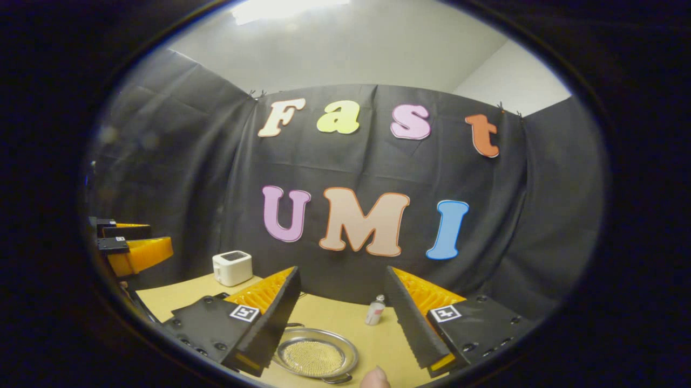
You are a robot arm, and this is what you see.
### Could you check if the spot at 468,244 is closer to the camera than 1300 millimeters? (yes/no)
yes

### Say the depth of the small bottle located at 374,311. Measure in mm.
approx. 510 millimeters

### Range to the spot at 446,127 in mm?
approx. 675 millimeters

### What's the distance to the spot at 221,285 from the camera position in mm?
approx. 564 millimeters

### Looking at this photo, is the spot at 417,120 or the spot at 406,75 farther from where the picture was taken?
the spot at 406,75

